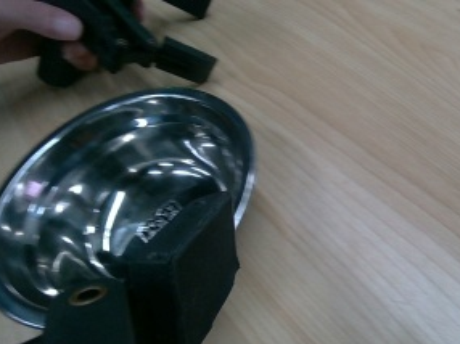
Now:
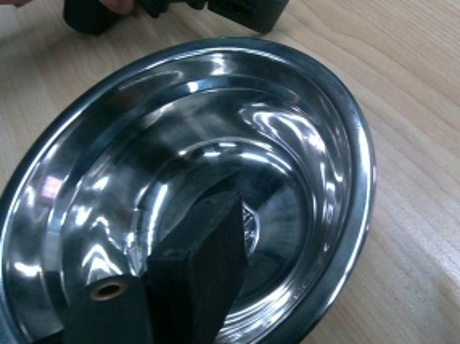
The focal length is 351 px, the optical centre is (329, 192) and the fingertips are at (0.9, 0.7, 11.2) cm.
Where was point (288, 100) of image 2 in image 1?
[213, 132]
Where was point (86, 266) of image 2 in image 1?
[54, 249]
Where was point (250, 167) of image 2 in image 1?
[184, 180]
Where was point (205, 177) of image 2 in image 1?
[150, 189]
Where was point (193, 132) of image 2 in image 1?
[141, 155]
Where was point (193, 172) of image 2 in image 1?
[143, 185]
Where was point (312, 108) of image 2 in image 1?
[229, 138]
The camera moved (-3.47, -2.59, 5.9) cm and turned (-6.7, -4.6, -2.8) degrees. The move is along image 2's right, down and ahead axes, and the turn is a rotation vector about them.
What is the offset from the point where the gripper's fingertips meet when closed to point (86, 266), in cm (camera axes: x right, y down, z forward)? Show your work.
In image 1: (54, 249)
Lens distortion: small
Corrected for the turn = (54, 249) rotated by (6.7, 4.6, 2.8) degrees = (98, 194)
Shift in y = 194 - 266 = -72 px
Pixels from centre = 194 - 192 = 2 px
Depth = (focal length · move down - pixels from centre · move ahead) / shift = (351 · (-2.59) - 2 · 5.9) / (-72) = (-909.09 - 11.8) / (-72) = -920.89 / (-72) = 12.8 cm
Right of the camera = (x - centre x) · depth / focal length = (86 - 329) · 12.8 / 351 = -8.9 cm
Down from the camera = (y - centre y) · depth / focal length = (266 - 192) · 12.8 / 351 = 2.7 cm
Offset = (right, down, depth) - fingertips = (-8.9, 2.7, 12.8) - (0.9, 0.7, 11.2) = (-9.8, 2.0, 1.6) cm
Would closing now pinch that exact spot? no
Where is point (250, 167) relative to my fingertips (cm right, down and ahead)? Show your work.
In image 1: (184, 180)
Lens distortion: small
Corrected for the turn = (184, 180) rotated by (6.7, 4.6, 2.8) degrees = (216, 133)
Shift in x = 216 - 250 = -34 px
Pixels from centre = 216 - 329 = -113 px
Depth = (focal length · move right - pixels from centre · move ahead) / shift = (351 · (-3.47) - (-113) · 5.9) / (-34) = (-1217.97 - (-666.7)) / (-34) = -551.27 / (-34) = 16.2 cm
Right of the camera = (x - centre x) · depth / focal length = (250 - 329) · 16.2 / 351 = -3.6 cm
Down from the camera = (y - centre y) · depth / focal length = (167 - 192) · 16.2 / 351 = -1.2 cm
Offset = (right, down, depth) - fingertips = (-3.6, -1.2, 16.2) - (0.9, 0.7, 11.2) = (-4.5, -1.9, 5.0) cm
Would closing now pinch that exact spot? no
